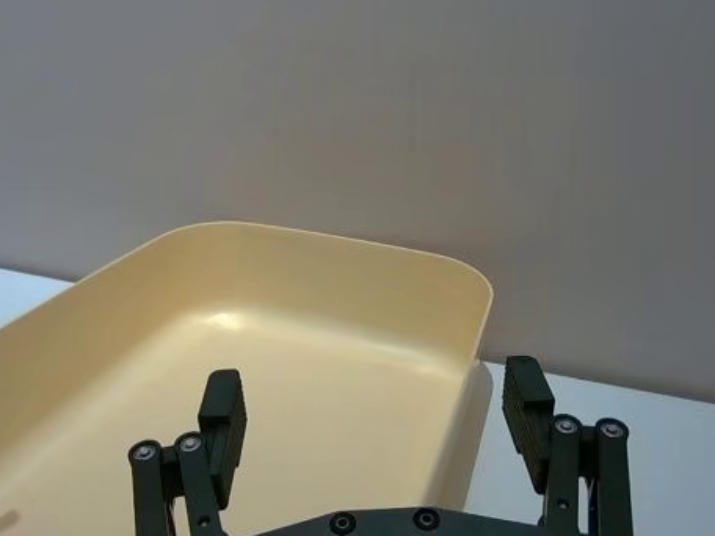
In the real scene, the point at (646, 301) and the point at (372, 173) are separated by 0.196 m, point to point.
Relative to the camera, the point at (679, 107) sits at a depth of 0.334 m.
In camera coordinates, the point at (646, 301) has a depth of 0.393 m.
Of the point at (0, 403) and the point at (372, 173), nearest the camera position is the point at (0, 403).
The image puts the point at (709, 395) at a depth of 0.409 m.
